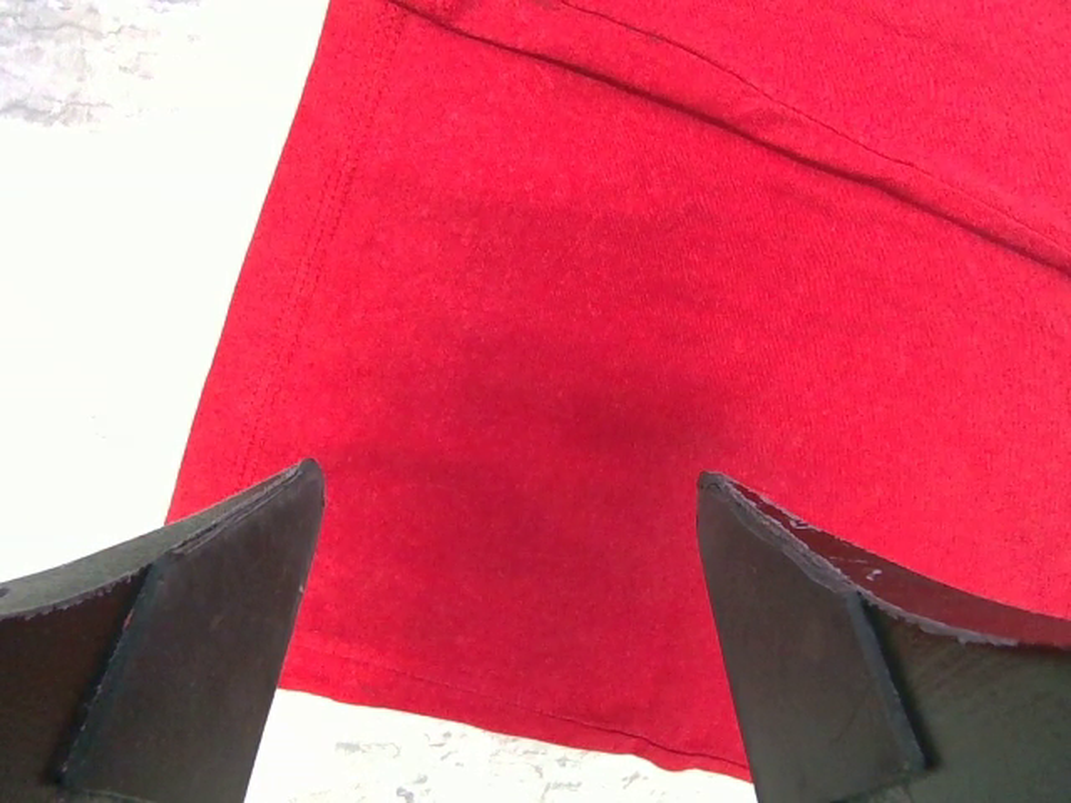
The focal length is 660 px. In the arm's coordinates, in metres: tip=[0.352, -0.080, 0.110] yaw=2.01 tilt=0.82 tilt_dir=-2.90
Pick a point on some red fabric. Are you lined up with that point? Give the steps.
Red fabric: pixel (589, 255)
Where the gripper would land if lowered straight down: (463, 432)
Gap right in the picture ≈ 0.046 m
Gap up in the picture ≈ 0.066 m
Picture right, in the arm's axes = (cos(yaw), sin(yaw)) = (cos(2.01), sin(2.01)) = (-0.425, 0.905)
Picture up, in the arm's axes = (-sin(yaw), cos(yaw)) = (-0.905, -0.425)
Move = gap right · picture right + gap up · picture up = 0.046 · (-0.425, 0.905) + 0.066 · (-0.905, -0.425) = (-0.079, 0.014) m
New position = tip + move = (0.352, -0.080) + (-0.079, 0.014) = (0.273, -0.066) m
Length of the move = √((-0.079)² + 0.014²) = 0.080 m
Lined up (within 0.02 m)? 0.080 ≥ 0.02, so no
